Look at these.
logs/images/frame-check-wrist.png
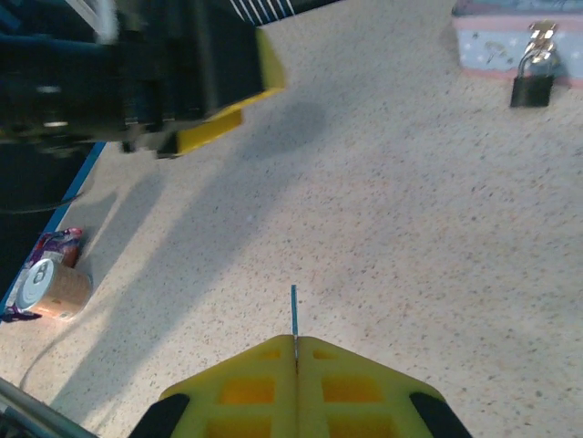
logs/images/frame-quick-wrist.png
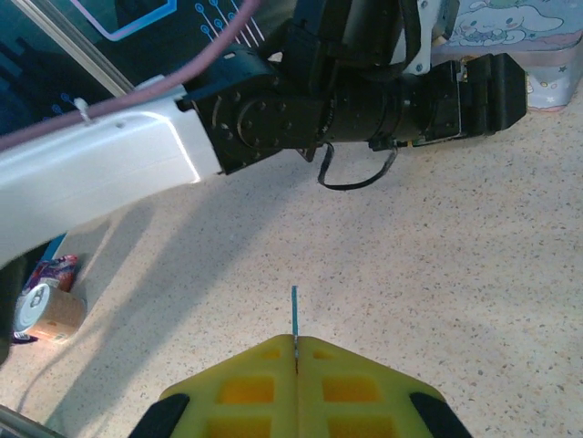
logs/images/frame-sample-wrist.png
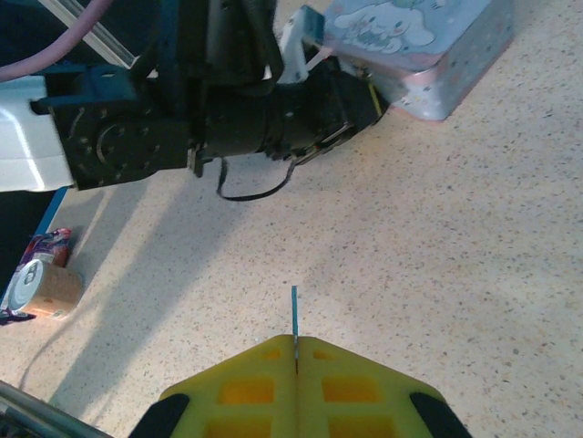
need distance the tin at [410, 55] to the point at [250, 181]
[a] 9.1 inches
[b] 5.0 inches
[a]

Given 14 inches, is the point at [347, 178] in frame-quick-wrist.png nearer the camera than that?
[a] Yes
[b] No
[b]

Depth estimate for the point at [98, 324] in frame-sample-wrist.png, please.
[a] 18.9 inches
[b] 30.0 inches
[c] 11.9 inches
[a]

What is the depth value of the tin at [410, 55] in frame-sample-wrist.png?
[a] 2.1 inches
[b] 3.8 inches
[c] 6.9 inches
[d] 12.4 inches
[d]

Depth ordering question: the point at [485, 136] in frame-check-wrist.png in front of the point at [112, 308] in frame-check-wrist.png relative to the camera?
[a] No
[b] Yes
[b]

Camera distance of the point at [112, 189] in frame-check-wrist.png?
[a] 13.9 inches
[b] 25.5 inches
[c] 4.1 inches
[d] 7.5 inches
[b]

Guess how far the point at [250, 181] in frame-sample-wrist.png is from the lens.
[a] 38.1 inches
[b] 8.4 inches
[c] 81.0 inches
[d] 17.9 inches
[d]

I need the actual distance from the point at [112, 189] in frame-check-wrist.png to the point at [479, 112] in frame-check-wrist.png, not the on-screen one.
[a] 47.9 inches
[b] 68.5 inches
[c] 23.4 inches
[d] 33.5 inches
[c]

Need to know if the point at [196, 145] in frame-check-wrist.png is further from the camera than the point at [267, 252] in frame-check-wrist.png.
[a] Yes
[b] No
[b]

